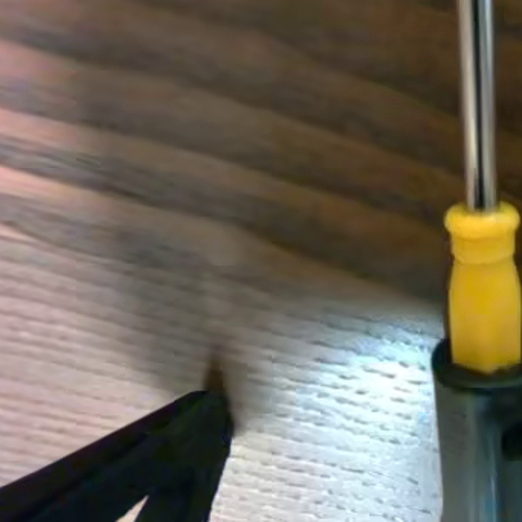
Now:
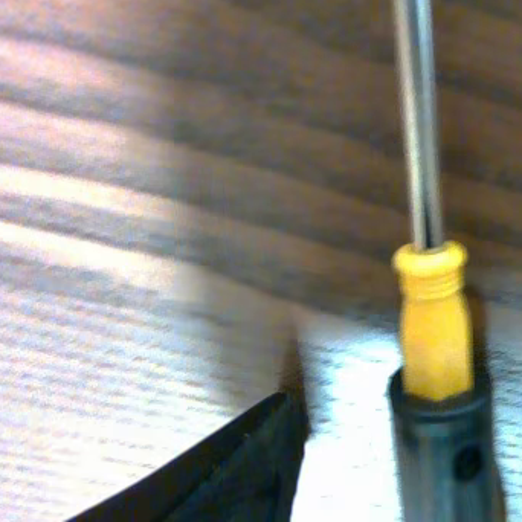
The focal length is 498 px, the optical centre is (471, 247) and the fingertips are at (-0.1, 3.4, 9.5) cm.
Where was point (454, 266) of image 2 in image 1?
[507, 229]
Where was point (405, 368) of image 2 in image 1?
[452, 336]
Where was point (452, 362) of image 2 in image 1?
[503, 331]
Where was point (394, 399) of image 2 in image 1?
[437, 369]
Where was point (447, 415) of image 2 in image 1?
[497, 388]
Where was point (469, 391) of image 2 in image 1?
[520, 363]
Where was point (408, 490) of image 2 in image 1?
[447, 466]
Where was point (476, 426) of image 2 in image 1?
out of view
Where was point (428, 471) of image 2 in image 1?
[473, 446]
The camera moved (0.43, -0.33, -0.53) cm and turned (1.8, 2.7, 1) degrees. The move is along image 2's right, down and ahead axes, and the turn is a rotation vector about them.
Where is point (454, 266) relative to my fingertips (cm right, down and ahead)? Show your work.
In image 1: (507, 229)
Lens distortion: small
With the camera's turn undone = (507, 229) rotated by (-1.8, -2.7, -1) degrees = (483, 244)
Disparity in x = 483 − 454 = 29 px
Pixels from centre = 483 − 471 = 12 px
Depth = (focal length × move right − pixels from centre × move ahead) / disparity = (498 × 0.43 − 12 × (-0.53)) / 29 = (214.14 − (-6.36)) / 29 = 220.5 / 29 = 7.6 cm
Right of the camera = (x − centre x) × depth / focal length = (454 − 471) × 7.6 / 498 = -0.3 cm
Down from the camera = (y − centre y) × depth / focal length = (266 − 247) × 7.6 / 498 = 0.3 cm
Offset = (right, down, depth) − fingertips = (-0.3, 0.3, 7.6) − (-0.1, 3.4, 9.5) = (-0.2, -3.1, -1.9) cm
Is that point where the fingertips would close? no
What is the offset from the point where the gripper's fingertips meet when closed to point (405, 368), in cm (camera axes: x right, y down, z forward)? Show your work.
In image 1: (452, 336)
Lens distortion: small
With the camera's turn undone = (452, 336) rotated by (-1.8, -2.7, -1) degrees = (430, 353)
Disparity in x = 430 − 405 = 25 px
Pixels from centre = 430 − 471 = -41 px
Depth = (focal length × move right − pixels from centre × move ahead) / disparity = (498 × 0.43 − (-41) × (-0.53)) / 25 = (214.14 − 21.73) / 25 = 192.41 / 25 = 7.7 cm
Right of the camera = (x − centre x) × depth / focal length = (405 − 471) × 7.7 / 498 = -1.0 cm
Down from the camera = (y − centre y) × depth / focal length = (368 − 247) × 7.7 / 498 = 1.9 cm
Offset = (right, down, depth) − fingertips = (-1.0, 1.9, 7.7) − (-0.1, 3.4, 9.5) = (-0.9, -1.5, -1.8) cm
Is that point where the fingertips would close? no
